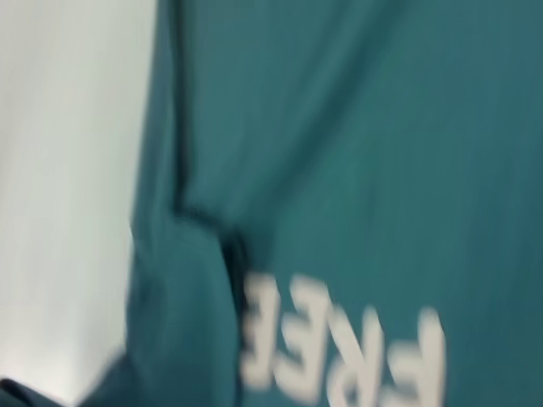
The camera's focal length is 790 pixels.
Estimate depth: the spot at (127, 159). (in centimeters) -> 60.9 cm
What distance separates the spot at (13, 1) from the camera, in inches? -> 34.2 in
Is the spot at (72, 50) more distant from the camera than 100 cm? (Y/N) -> N
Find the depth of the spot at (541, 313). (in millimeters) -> 300 mm
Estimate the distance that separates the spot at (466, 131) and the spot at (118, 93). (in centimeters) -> 36.5 cm
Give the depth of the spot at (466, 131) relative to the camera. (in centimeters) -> 34.6 cm
